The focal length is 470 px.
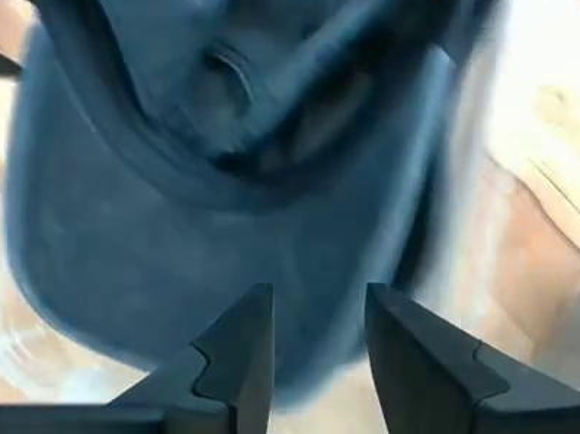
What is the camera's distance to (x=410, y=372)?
0.080 metres

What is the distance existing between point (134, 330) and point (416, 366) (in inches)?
6.09

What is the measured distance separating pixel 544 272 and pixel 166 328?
21.6 centimetres

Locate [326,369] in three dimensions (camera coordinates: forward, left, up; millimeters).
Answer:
(168, -13, -54)

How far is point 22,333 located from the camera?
0.366 metres

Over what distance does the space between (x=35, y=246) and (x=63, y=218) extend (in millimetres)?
16

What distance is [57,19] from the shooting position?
18.2 cm

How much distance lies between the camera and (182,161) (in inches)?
8.05

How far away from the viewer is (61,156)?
19.4 centimetres

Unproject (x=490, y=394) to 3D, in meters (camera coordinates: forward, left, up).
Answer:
(0.061, -0.026, -0.023)

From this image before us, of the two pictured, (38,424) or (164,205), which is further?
(164,205)

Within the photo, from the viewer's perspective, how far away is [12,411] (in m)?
0.035

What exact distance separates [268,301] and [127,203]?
0.129 m

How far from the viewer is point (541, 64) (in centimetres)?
28.5

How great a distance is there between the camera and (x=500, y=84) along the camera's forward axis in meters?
0.290

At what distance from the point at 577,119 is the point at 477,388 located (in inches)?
10.66

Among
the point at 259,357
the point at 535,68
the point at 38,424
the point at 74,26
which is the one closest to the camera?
the point at 38,424

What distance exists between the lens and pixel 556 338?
0.895 ft

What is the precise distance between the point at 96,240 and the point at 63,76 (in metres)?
0.068

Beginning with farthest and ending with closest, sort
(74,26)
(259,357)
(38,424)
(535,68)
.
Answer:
(535,68) → (74,26) → (259,357) → (38,424)

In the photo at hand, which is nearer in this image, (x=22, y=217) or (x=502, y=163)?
(x=22, y=217)

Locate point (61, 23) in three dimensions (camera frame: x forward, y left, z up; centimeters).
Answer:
(18.3, 8.8, 7.4)

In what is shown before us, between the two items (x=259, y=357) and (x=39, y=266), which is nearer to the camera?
(x=259, y=357)
